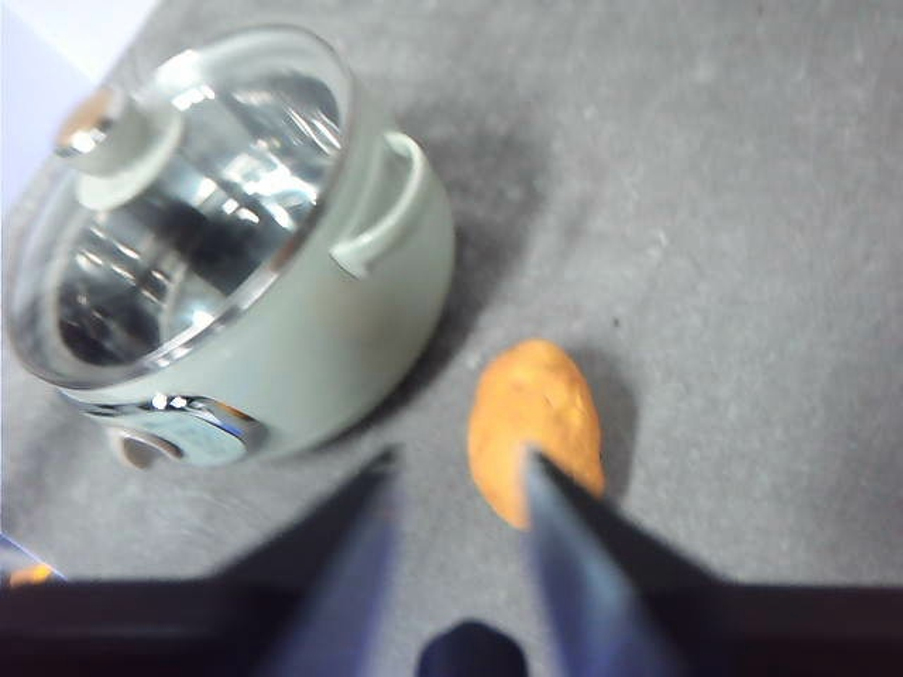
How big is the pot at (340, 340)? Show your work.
Actual size ≈ 21.5 cm
Edge pixels: (84, 101), (363, 416)
Size in the image = √((363 - 84)² + (416 - 101)²) = 421 px
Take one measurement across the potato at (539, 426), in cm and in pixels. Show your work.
Actual size ≈ 6.5 cm
Edge pixels: (469, 458), (593, 403)
Size in the image = √((593 - 469)² + (458 - 403)²) = 136 px
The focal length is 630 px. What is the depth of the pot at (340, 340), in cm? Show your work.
Distance = focal length × actual size / size in the image = 630 × 21.5 / 421 = 32.2 cm
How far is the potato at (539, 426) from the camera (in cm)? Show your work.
Distance = focal length × actual size / size in the image = 630 × 6.5 / 136 = 30.1 cm
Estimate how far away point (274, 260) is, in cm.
28.8
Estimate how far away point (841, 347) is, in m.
0.298
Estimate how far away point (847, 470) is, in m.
0.274
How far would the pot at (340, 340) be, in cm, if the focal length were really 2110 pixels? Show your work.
Distance = focal length × actual size / size in the image = 2110 × 21.5 / 421 = 107.8 cm
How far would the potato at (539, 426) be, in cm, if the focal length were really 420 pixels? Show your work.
Distance = focal length × actual size / size in the image = 420 × 6.5 / 136 = 20.1 cm
